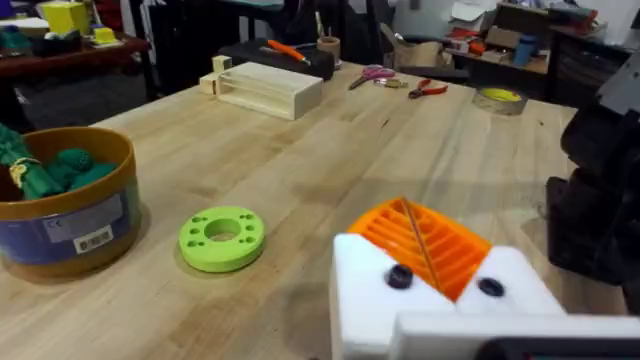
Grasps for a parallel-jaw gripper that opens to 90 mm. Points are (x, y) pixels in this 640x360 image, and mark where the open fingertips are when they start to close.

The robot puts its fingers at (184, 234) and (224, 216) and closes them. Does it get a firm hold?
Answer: No

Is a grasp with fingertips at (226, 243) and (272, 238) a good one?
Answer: Yes

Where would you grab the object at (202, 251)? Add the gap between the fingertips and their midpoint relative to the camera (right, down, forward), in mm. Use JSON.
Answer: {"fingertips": [[220, 285], [228, 238]], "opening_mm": 65, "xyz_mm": [-94, 78, 370]}

